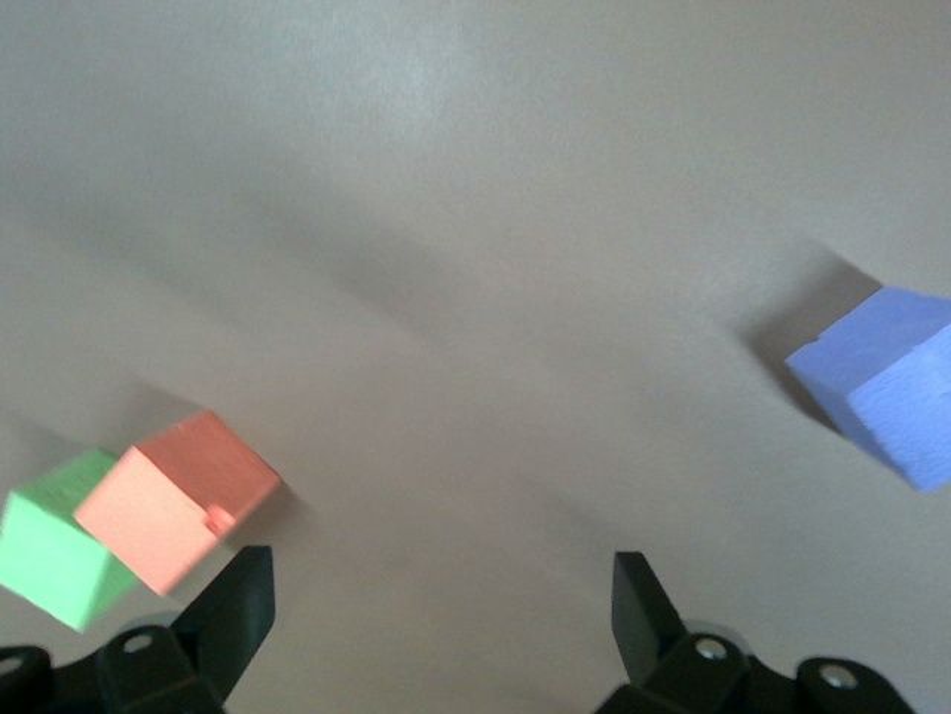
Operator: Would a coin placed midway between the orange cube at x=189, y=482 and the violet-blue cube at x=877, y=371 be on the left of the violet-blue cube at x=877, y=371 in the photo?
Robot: yes
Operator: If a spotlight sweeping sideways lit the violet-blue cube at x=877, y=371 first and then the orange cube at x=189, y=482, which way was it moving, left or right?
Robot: left
